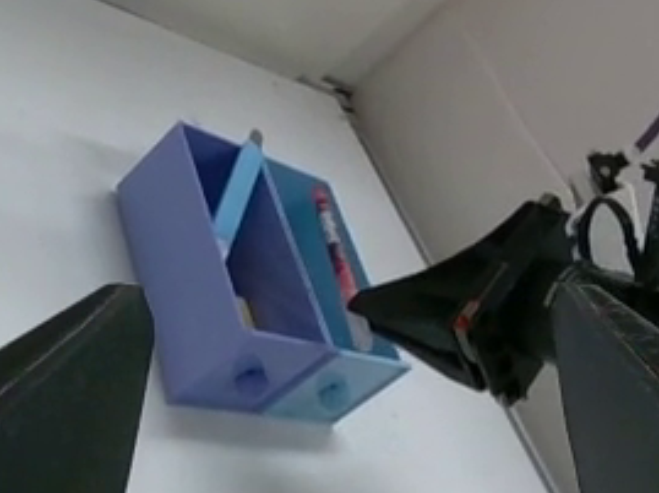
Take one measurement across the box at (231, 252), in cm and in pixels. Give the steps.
True span ≈ 20.2 cm
Endpoints: (178, 125), (301, 417)
Span in pixels = √((301 − 178)² + (417 − 125)²) = 317 px
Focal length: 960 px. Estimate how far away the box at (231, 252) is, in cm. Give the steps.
Depth = focal length × true span ÷ span in pixels = 960 × 20.2 ÷ 317 = 61.2 cm
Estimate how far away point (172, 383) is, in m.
0.55
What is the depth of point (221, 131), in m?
0.81
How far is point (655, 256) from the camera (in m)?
0.45
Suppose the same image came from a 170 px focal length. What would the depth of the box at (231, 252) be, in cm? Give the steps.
Depth = focal length × true span ÷ span in pixels = 170 × 20.2 ÷ 317 = 10.8 cm
